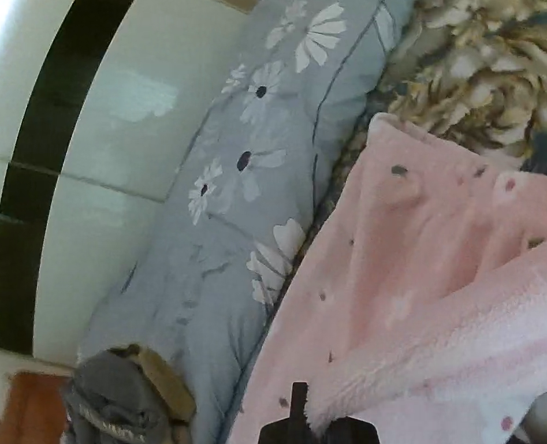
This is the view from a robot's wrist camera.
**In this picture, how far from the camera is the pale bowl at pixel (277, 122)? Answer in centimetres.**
not in this picture

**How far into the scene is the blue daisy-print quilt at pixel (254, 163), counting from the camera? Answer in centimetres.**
50.9 centimeters

